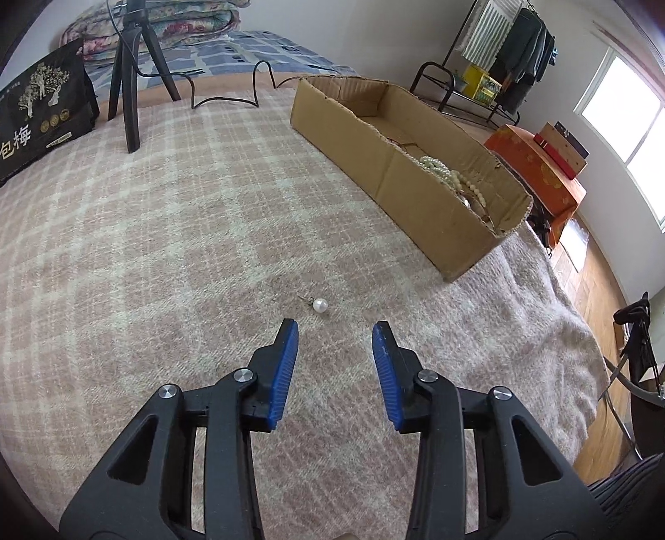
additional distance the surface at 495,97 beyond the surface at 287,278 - 55 in
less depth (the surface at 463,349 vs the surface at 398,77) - the surface at 463,349
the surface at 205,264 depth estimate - 6 in
